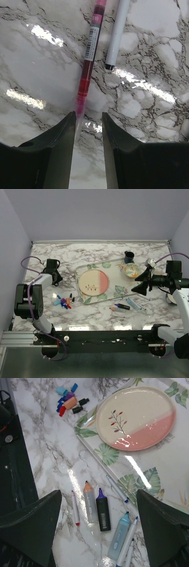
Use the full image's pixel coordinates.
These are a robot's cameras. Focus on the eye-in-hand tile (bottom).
(1) What's the camera depth reading for the plate seen at (135, 417)?
A: 408 millimeters
B: 200 millimeters
Solution: A
(2) Which is farther out, the light-blue highlighter seen at (118, 535) or the thin red-tipped pen seen at (74, 508)?
A: the light-blue highlighter
B: the thin red-tipped pen
Solution: B
(3) What distance is there between the light-blue highlighter seen at (118, 535) and the plate seen at (135, 417)?
A: 299 millimeters
B: 142 millimeters
Solution: A
(4) How far is the spot at (84, 428) from me, looking through this camera?
A: 457 millimeters
B: 849 millimeters
Solution: A
(5) I want to know how far the spot at (98, 398) is from the camera.
A: 157 millimeters
B: 89 millimeters
C: 489 millimeters
D: 277 millimeters
Solution: C
